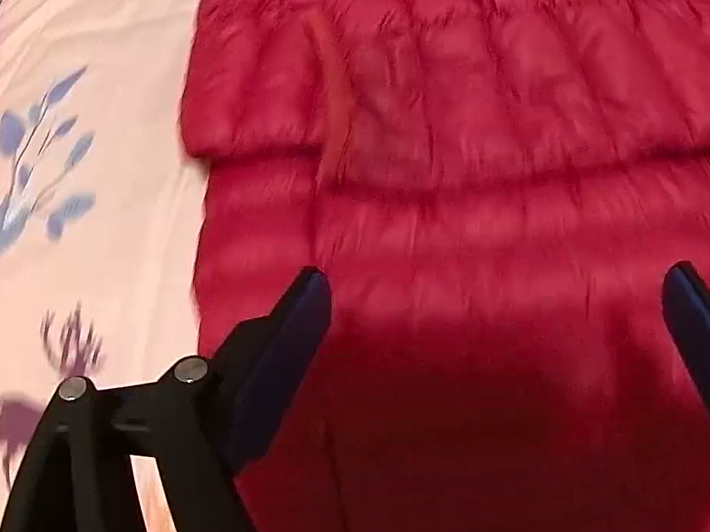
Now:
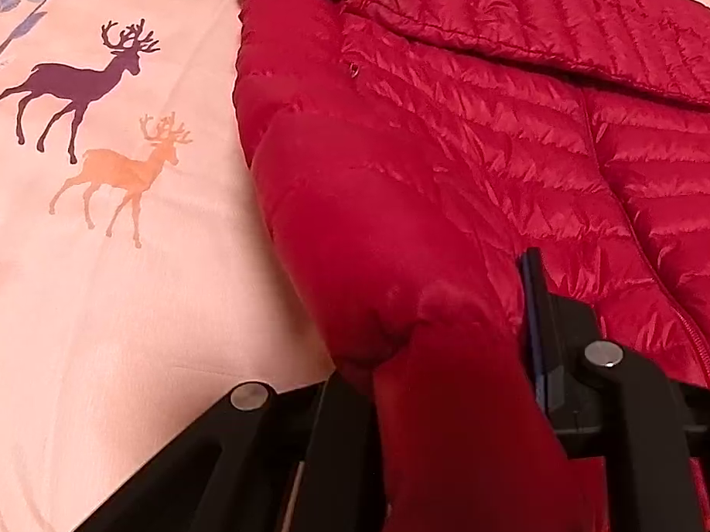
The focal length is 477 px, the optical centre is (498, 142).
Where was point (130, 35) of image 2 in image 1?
[71, 338]
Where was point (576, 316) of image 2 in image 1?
on the gripper
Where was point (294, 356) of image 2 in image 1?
out of view
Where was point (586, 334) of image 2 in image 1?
on the gripper
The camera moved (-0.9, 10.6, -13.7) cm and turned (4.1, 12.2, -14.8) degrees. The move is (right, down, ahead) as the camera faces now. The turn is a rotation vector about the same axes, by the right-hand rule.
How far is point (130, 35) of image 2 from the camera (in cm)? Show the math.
In image 1: (71, 338)
Lens distortion: too large to triangulate
Estimated depth ≈ 22.0 cm
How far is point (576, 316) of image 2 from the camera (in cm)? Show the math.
In image 1: it moves with the camera, so can't triangulate
Estimated depth ≈ 9.6 cm
